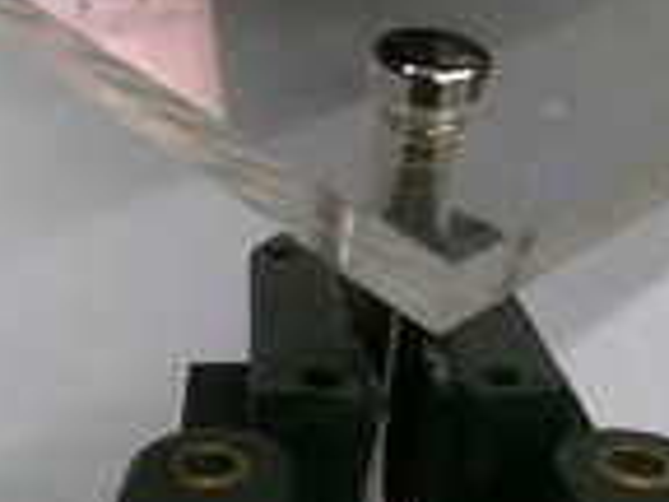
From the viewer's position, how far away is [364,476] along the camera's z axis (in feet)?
0.266

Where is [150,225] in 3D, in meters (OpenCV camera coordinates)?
(-0.036, -0.005, 0.196)

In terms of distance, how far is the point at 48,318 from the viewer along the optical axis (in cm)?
17.6

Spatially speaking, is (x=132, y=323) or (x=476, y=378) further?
(x=132, y=323)

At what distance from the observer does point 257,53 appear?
0.541 feet

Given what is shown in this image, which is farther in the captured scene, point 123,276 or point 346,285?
point 123,276

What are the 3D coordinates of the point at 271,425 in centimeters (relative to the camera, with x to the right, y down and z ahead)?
(-0.5, 1.4, 8.0)

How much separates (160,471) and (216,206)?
13.5 cm

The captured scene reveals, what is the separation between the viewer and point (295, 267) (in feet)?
0.332

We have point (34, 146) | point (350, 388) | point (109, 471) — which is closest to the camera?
point (350, 388)

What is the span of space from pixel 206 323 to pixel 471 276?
0.358 ft

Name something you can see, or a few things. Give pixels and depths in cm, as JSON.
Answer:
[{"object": "metal pin", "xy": [420, 104], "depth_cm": 8.5}]

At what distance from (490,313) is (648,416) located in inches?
4.46

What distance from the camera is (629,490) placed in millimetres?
71

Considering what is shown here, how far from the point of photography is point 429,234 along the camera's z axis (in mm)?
84

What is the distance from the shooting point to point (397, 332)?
0.306 feet

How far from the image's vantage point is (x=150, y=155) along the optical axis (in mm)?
209

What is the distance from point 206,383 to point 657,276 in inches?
6.06
